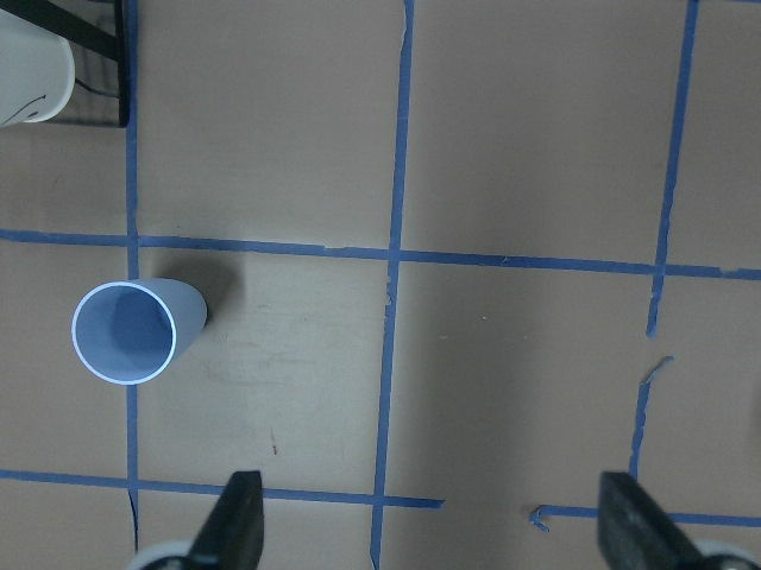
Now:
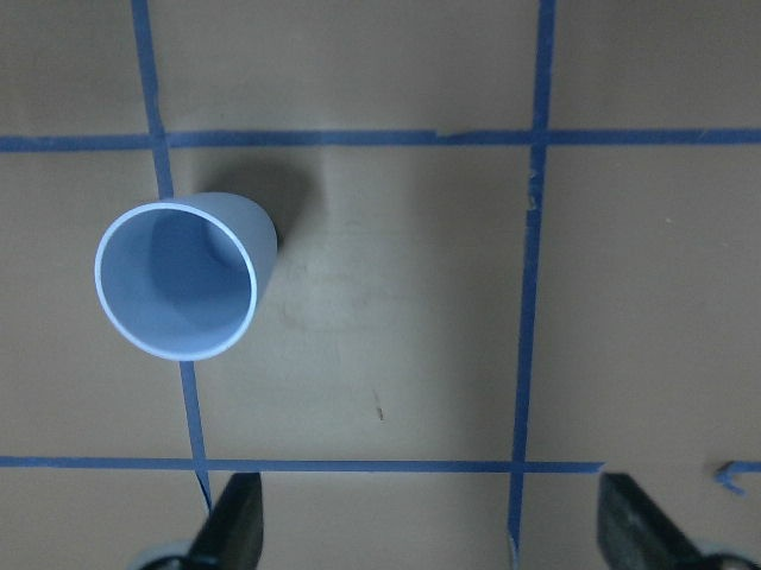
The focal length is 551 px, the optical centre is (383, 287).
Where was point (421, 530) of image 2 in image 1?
[303, 551]
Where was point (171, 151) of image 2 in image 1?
[140, 248]
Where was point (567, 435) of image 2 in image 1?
[416, 476]
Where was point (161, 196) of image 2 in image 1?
[128, 279]
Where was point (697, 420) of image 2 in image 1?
[513, 470]
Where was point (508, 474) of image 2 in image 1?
[371, 506]
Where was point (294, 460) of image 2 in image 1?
[206, 485]
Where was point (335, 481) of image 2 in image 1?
hidden
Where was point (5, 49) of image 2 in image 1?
[36, 173]
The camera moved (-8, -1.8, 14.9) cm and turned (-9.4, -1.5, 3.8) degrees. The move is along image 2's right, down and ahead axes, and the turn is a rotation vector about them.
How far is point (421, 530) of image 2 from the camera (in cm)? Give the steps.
In image 1: (303, 551)
Lens distortion: small
With the camera's turn undone = (303, 551) rotated by (9.4, 1.5, -3.8) degrees = (336, 450)
Shift in x = 336 - 421 = -85 px
Pixels from centre = 336 - 383 = -47 px
Depth = (focal length × move right - pixels from centre × move ahead) / shift = (551 × (-8) - (-47) × 14.9) / (-85) = (-4408 - (-700.3)) / (-85) = -3707.7 / (-85) = 43.6 cm
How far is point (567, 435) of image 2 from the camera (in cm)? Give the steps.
In image 1: (416, 476)
Lens distortion: small
With the camera's turn undone = (416, 476) rotated by (9.4, 1.5, -3.8) degrees = (438, 377)
Shift in x = 438 - 567 = -129 px
Pixels from centre = 438 - 383 = 55 px
Depth = (focal length × move right - pixels from centre × move ahead) / shift = (551 × (-8) - 55 × 14.9) / (-129) = (-4408 - 819.5) / (-129) = -5227.5 / (-129) = 40.5 cm
